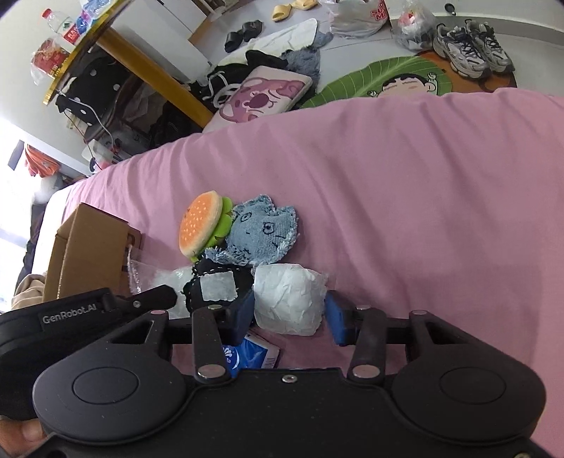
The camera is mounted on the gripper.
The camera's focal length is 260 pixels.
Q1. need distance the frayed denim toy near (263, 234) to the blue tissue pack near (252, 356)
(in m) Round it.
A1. approx. 0.08 m

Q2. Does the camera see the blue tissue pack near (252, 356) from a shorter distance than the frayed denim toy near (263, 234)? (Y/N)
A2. Y

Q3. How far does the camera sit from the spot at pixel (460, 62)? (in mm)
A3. approx. 525 mm

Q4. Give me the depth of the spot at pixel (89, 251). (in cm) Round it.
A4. approx. 21 cm

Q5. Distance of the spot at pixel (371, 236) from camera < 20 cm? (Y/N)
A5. Y

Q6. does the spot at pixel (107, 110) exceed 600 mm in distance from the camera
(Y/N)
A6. Y

